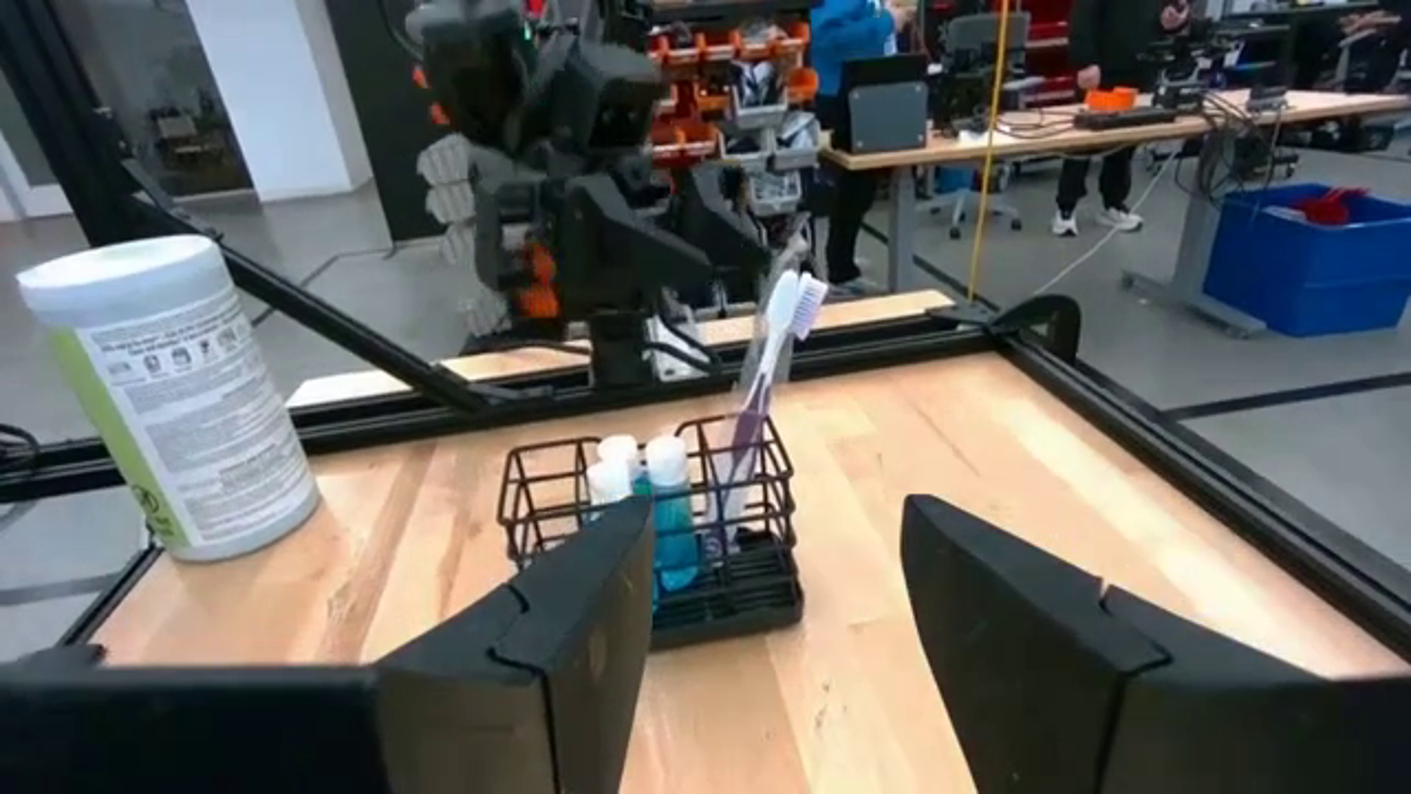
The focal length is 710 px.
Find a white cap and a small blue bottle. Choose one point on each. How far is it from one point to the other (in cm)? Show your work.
White cap: pixel (664, 448), depth ~ 39.0 cm
Small blue bottle: pixel (677, 552), depth ~ 39.1 cm
Offset across the image ~ 5.8 cm
Depth offset = 39.1 - 39.0 = 0.1 cm
Distance = sqrt(offset across the image**2 + depth offset**2) = sqrt(5.8**2 + 0.1**2) = 5.8 cm
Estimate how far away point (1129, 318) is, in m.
2.727
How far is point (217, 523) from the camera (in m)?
0.490
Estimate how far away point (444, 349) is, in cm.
291.5
